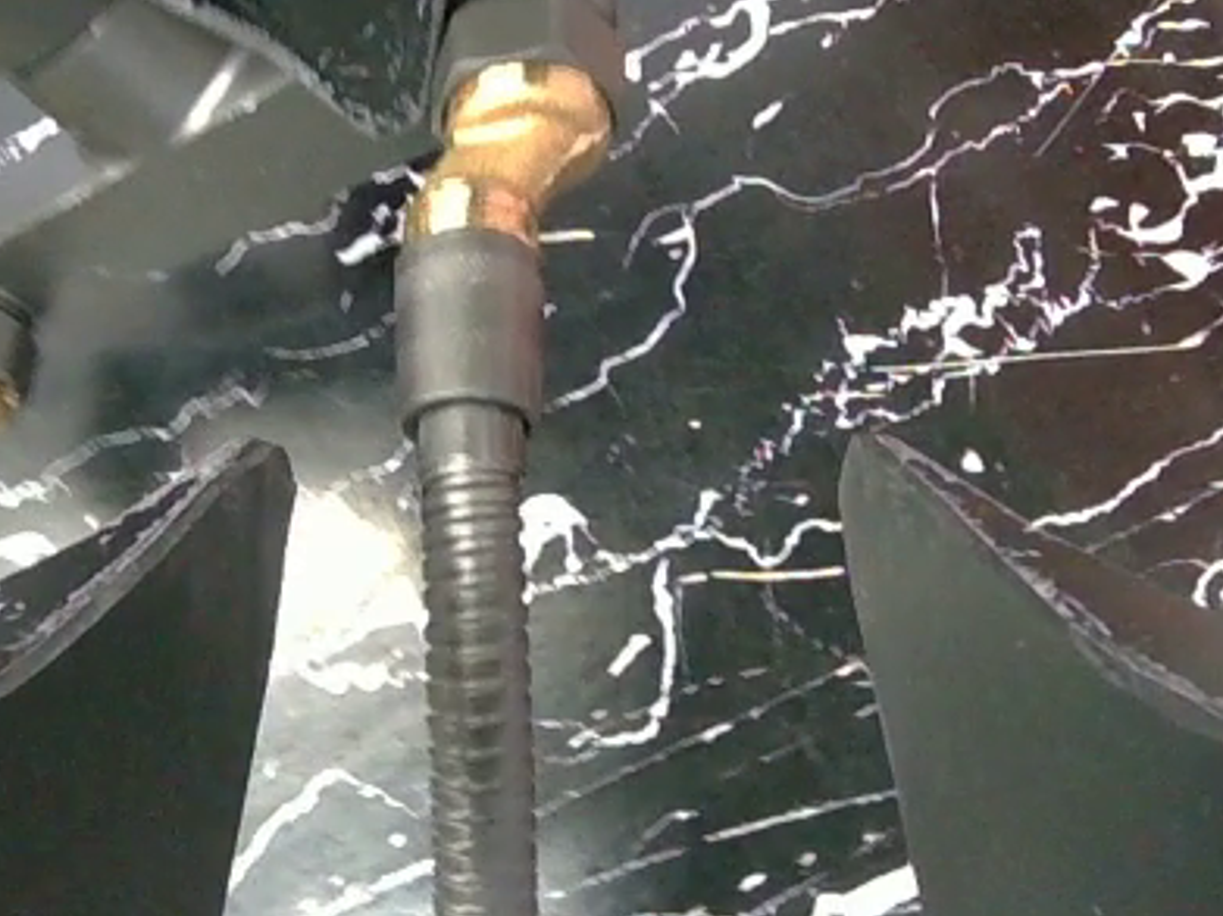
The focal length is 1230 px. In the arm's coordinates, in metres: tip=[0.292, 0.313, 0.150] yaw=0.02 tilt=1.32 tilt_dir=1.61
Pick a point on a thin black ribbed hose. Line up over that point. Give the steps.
Thin black ribbed hose: pixel (470, 442)
Spot straight below the gripper: (615, 647)
Gap right in the picture ~ -0.012 m
Gap up in the picture ~ 0.004 m
Picture right, in the arm's axes = (cos(yaw), sin(yaw)) = (cos(0.02), sin(0.02)) = (1.000, 0.020)
Picture up, in the arm's axes = (-sin(yaw), cos(yaw)) = (-0.020, 1.000)
Move = gap right * picture right + gap up * picture up = -0.012 * (1.000, 0.020) + 0.004 * (-0.020, 1.000) = (-0.012, 0.004) m
New position = tip + move = (0.292, 0.313) + (-0.012, 0.004) = (0.280, 0.317) m
Length of the move = sqrt((-0.012)**2 + 0.004**2) = 0.013 m
Lined up already (within 0.02 m)? 0.013 < 0.02, so yes
